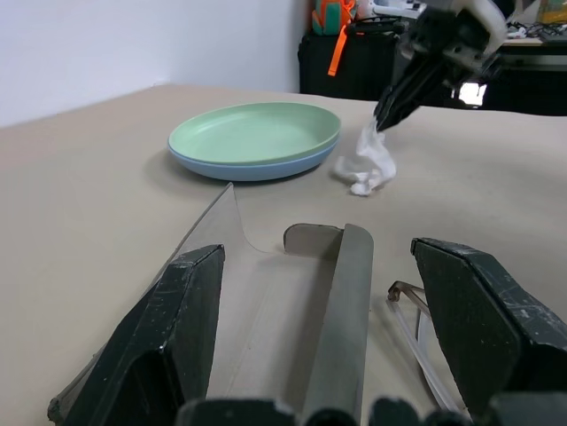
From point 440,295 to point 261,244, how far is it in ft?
0.528

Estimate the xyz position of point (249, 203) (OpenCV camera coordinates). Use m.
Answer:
(-0.028, -0.009, 0.290)

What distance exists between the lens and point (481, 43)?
9.74 inches

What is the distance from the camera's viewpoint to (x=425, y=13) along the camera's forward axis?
0.869 feet

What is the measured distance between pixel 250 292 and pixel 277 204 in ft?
0.342

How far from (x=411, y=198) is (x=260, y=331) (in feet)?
0.607

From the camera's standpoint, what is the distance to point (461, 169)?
1.118 feet

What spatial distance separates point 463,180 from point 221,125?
289mm

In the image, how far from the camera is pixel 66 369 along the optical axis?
16.3cm

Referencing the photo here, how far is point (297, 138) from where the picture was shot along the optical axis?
0.409 metres

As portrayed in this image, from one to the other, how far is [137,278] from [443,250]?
0.186 metres

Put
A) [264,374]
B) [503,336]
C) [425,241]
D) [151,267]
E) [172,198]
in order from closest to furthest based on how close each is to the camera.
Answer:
[503,336] → [425,241] → [264,374] → [151,267] → [172,198]

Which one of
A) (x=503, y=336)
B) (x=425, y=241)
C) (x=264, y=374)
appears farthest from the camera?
(x=264, y=374)

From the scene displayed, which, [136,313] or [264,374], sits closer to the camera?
[136,313]

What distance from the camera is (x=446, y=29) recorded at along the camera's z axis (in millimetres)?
257

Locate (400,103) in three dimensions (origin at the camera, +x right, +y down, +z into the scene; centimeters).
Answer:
(10.2, -9.8, 30.7)

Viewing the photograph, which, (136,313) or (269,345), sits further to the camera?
(269,345)

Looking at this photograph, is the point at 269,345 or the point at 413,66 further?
the point at 413,66

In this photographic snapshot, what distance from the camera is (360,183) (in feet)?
1.022

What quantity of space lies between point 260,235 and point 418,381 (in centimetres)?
13.4

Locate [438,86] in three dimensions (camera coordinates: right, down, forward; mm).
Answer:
(131, -109, 294)

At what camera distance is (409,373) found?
158mm

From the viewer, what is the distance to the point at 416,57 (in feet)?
0.942
